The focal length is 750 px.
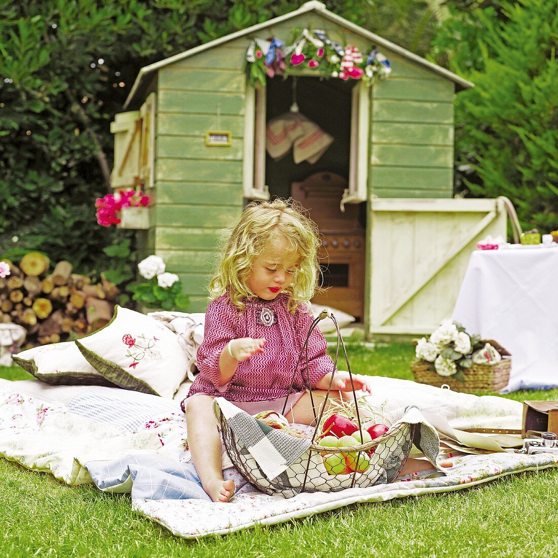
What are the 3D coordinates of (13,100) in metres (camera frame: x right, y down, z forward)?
(-2.42, -1.63, 6.86)

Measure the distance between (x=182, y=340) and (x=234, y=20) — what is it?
15.3 feet

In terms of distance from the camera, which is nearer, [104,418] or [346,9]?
[104,418]

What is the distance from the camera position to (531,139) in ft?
25.1

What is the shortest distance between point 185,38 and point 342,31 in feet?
5.95

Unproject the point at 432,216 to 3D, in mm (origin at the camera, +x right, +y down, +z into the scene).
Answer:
(1349, -544, 6586)

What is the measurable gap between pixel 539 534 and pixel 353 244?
19.6ft

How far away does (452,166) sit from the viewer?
22.1ft

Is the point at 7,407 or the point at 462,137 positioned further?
the point at 462,137

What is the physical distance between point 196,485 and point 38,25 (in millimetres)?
5397

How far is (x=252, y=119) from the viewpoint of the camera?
21.4 ft

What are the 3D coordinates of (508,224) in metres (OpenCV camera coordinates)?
(2.52, -0.59, 8.27)

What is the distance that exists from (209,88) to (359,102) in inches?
52.4

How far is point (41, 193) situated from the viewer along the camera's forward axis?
7.16m

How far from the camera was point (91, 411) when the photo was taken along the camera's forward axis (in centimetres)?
324

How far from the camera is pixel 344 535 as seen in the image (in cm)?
196

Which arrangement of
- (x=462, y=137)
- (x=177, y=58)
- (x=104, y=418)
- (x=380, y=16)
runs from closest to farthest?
(x=104, y=418), (x=177, y=58), (x=462, y=137), (x=380, y=16)

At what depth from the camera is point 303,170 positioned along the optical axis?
341 inches

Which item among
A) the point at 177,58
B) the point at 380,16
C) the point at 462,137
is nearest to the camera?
the point at 177,58

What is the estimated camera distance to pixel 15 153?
7.14 m

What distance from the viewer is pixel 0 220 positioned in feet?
22.7

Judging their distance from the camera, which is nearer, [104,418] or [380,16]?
[104,418]

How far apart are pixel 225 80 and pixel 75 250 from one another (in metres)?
2.36
